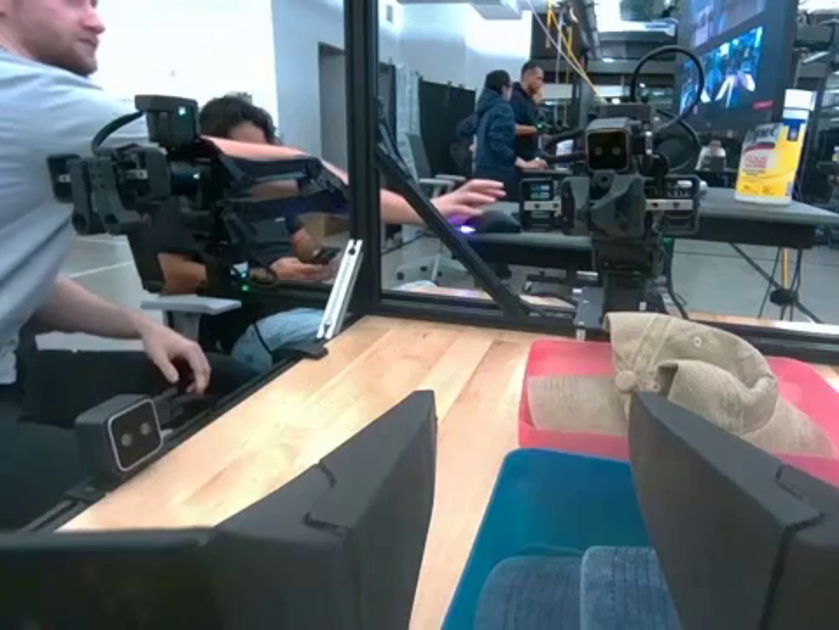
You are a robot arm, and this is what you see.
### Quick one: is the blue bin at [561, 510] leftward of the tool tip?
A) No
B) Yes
A) No

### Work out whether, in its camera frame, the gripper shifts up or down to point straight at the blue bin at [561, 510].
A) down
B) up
A) down

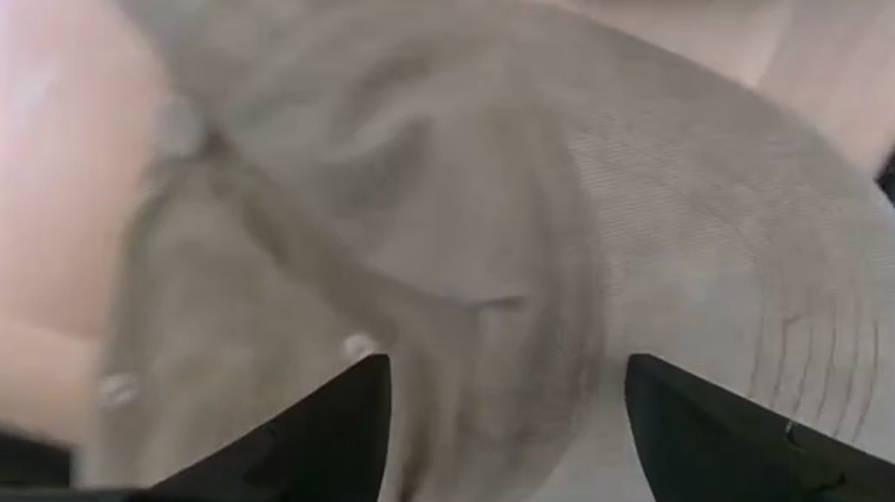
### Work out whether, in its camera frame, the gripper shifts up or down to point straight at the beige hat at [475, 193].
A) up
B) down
A) up

